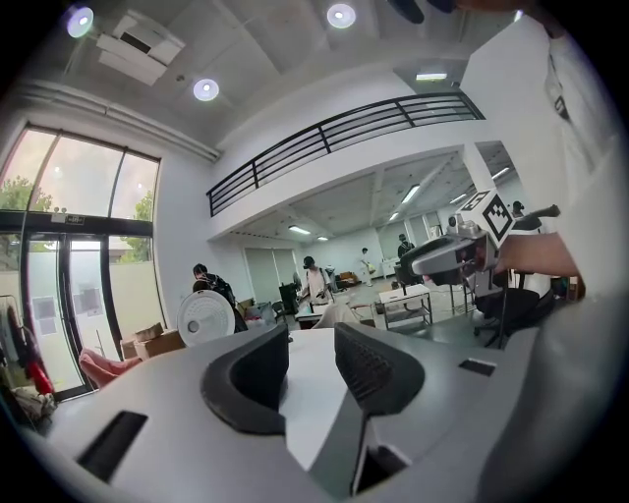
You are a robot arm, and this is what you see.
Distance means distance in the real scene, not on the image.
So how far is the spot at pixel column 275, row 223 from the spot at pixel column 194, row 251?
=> Approx. 2.16m
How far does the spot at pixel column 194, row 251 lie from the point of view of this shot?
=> Approx. 2.77m
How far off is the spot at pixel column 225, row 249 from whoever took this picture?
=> Approx. 3.58m
